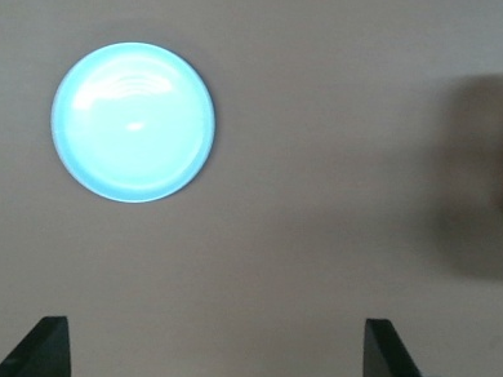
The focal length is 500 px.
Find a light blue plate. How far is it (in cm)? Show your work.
Position in the image: (133, 116)
Opposite edges: (52, 122), (213, 122)
Size in the image = 213 - 52 = 161 px
True size ≈ 18.8 cm
Distance from the camera = focal length * true size / size in the image = 500 * 18.8 / 161 = 58.4 cm
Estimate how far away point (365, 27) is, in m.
0.595
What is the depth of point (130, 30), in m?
0.589
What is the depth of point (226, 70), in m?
0.596
